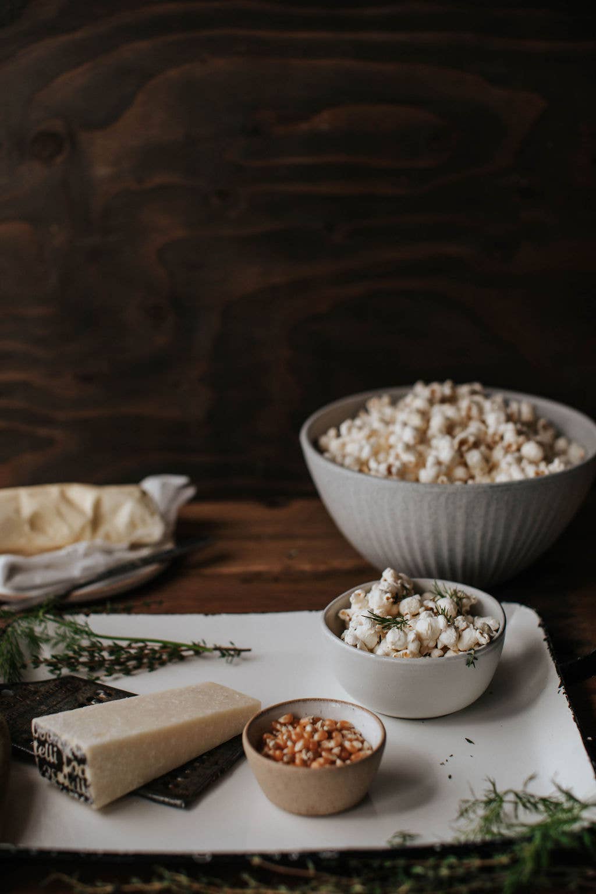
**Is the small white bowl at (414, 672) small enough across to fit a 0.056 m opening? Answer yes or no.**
No.

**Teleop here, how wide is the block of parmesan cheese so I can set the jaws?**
0.053 m.

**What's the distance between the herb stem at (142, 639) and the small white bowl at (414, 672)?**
0.219 m.

